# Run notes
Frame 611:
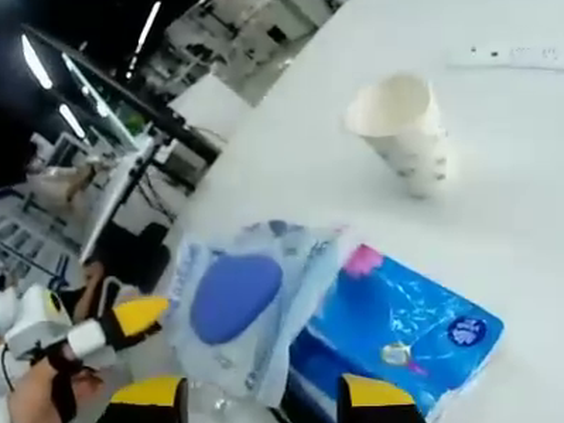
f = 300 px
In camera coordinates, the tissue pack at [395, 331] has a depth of 15 cm.
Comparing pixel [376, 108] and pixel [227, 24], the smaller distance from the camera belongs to pixel [376, 108].
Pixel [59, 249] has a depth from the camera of 363 cm.
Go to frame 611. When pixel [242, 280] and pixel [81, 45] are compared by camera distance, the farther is pixel [81, 45].
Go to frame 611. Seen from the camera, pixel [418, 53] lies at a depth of 35 cm.
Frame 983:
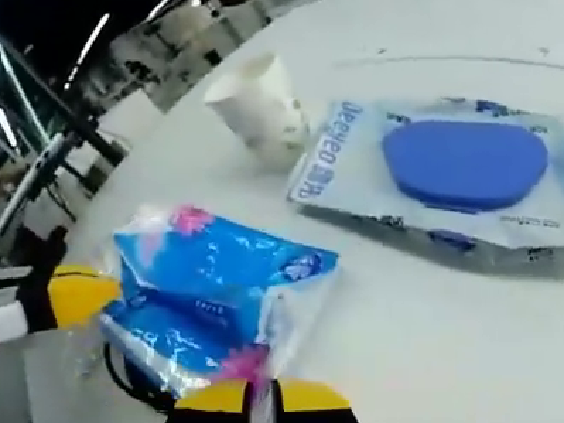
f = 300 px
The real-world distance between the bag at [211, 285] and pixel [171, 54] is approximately 526 cm.
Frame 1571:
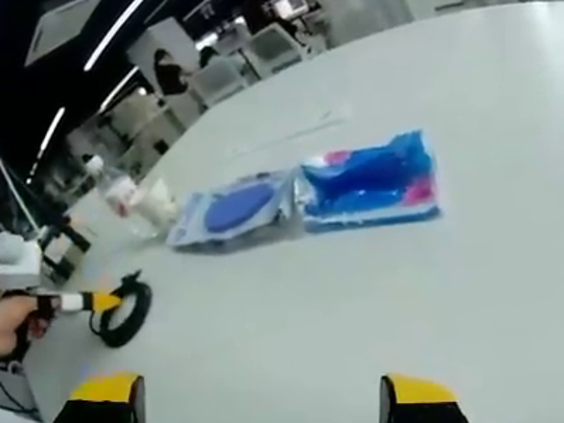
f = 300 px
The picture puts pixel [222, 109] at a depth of 103 cm.
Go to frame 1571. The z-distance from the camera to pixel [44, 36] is 202 cm.
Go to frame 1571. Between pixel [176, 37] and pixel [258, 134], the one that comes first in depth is pixel [258, 134].
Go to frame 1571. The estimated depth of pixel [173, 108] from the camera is 355 cm.
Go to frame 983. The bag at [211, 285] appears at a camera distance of 15 cm.
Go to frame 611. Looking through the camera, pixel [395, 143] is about 18 cm away.
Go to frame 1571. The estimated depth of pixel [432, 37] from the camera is 54 cm.
